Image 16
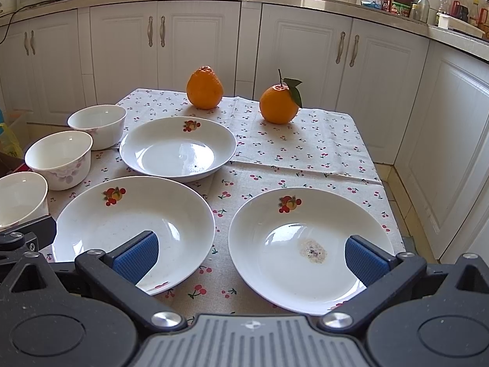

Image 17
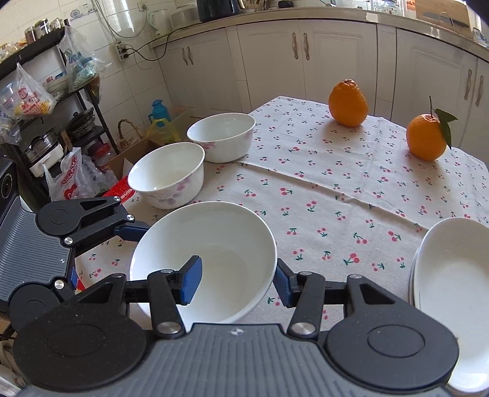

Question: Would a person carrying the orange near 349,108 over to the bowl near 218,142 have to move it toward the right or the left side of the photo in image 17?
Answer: Left.

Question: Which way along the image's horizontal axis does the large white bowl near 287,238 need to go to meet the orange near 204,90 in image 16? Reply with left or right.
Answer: Left.

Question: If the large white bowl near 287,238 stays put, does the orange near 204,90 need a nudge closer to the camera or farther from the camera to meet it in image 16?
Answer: Closer.

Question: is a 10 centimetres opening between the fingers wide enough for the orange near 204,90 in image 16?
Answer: Yes.

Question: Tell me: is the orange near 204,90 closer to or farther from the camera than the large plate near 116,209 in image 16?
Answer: Farther.

